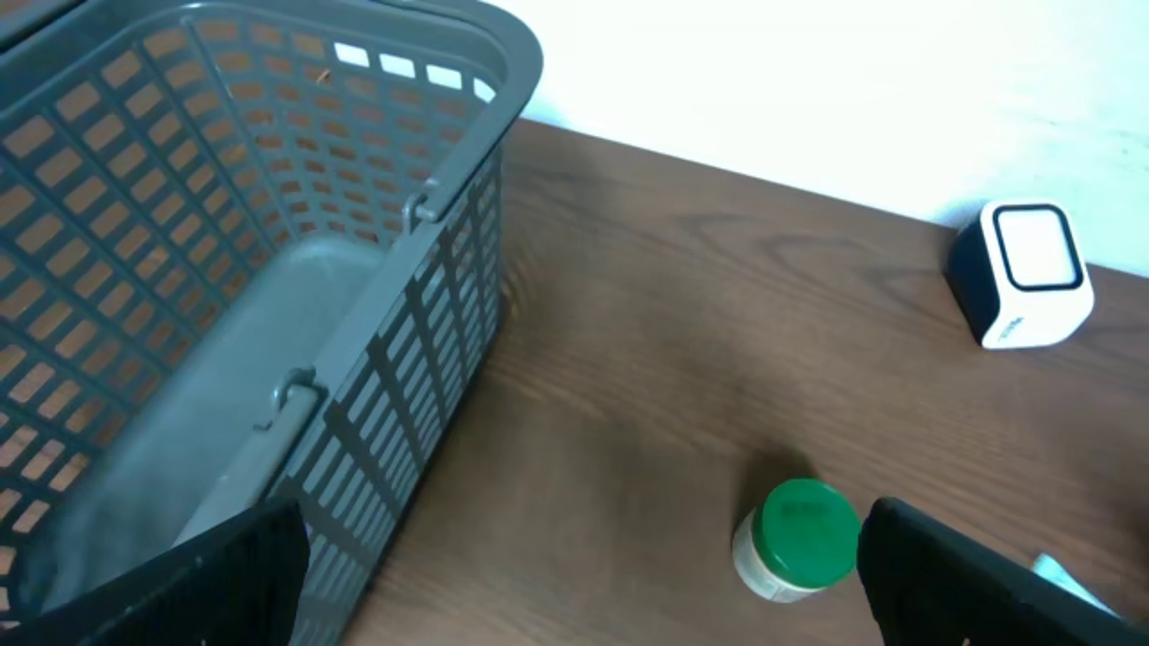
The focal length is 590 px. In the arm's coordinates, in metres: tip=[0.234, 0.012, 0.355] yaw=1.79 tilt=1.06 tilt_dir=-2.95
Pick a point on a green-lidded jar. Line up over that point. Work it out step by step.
Green-lidded jar: at (796, 537)
Going straight down, the gripper lands: below the image
Offset right in the image ≈ 0.153 m
Offset up in the image ≈ 0.072 m
Image right, in the arm's axes = (cos(yaw), sin(yaw)) = (cos(1.79), sin(1.79)) = (-0.217, 0.976)
Image up, in the arm's axes = (-sin(yaw), cos(yaw)) = (-0.976, -0.217)
Move = offset right × image right + offset up × image up = 0.153 × (-0.217, 0.976) + 0.072 × (-0.976, -0.217) = (-0.103, 0.134) m
Target = tip + move = (0.234, 0.012) + (-0.103, 0.134) = (0.131, 0.146) m
Length of the move = √((-0.103)² + 0.134²) = 0.169 m
Already lined up (within 0.02 m)? 0.169 ≥ 0.02, so no
